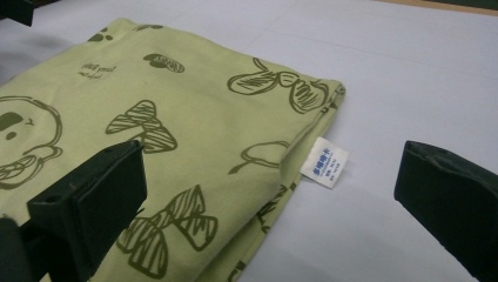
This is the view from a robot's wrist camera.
<question>Which side of the frame, left or right, is free of the small white tag seen at 324,165?</question>
<answer>Left</answer>
<question>Would the centre of the photo get closer to the small white tag seen at 324,165 if the small white tag seen at 324,165 were nudged slightly leftward?</question>
<answer>Yes</answer>
